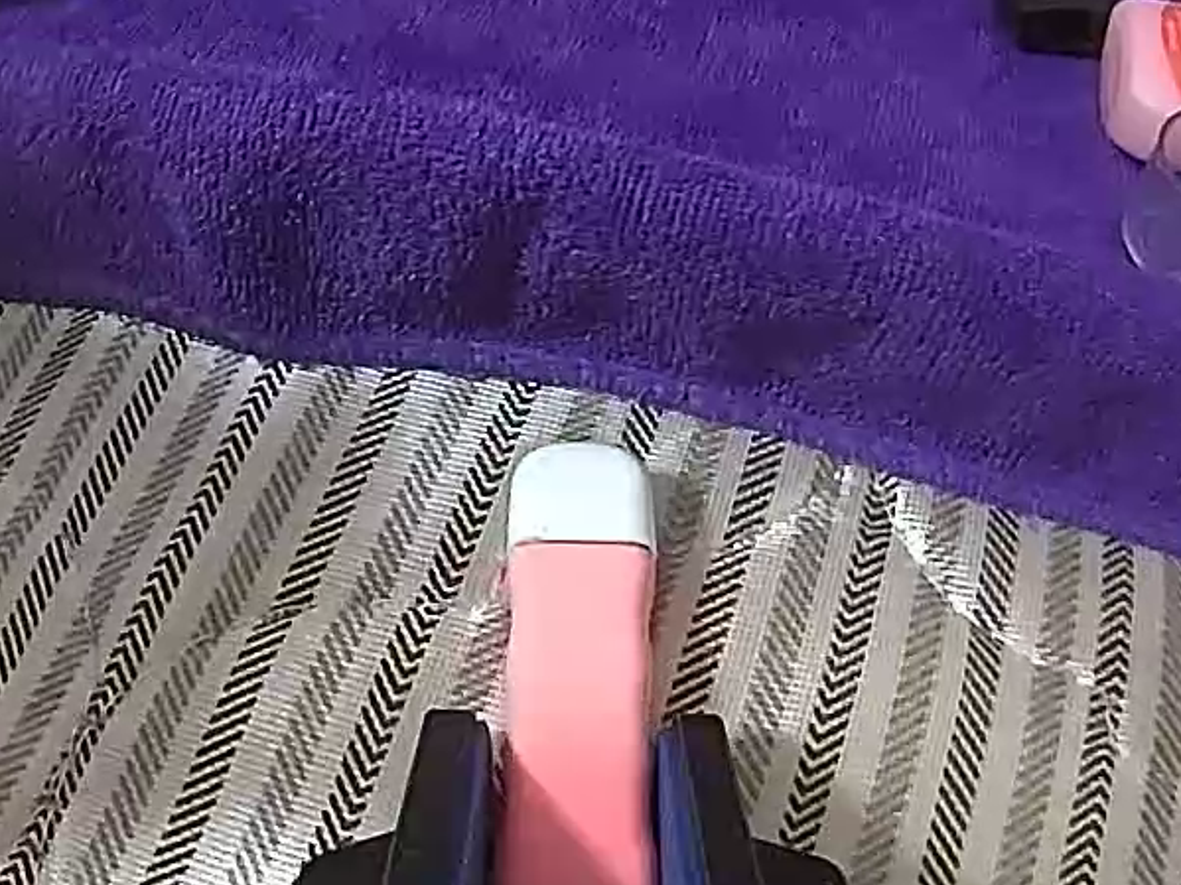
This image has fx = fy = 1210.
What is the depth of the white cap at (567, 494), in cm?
13.8
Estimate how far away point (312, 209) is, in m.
0.14
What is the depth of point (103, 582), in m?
0.14
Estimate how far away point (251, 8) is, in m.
0.20
